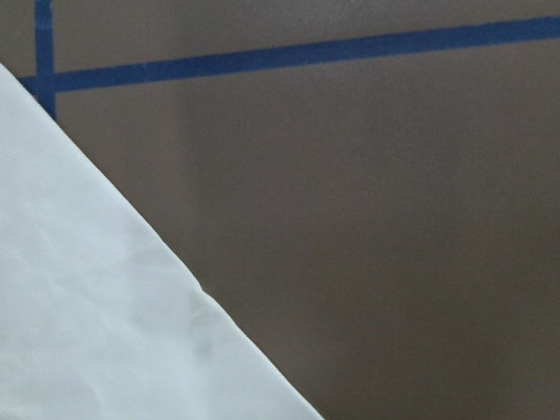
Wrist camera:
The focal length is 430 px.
From the lens, the point at (363, 244) is about twenty centimetres away.
The distance from the camera to the point at (89, 354) is twenty-one centimetres.
The z-distance from the camera to the point at (144, 248) is twenty-one centimetres.
From where the picture was taken, the point at (349, 218) is about twenty centimetres away.
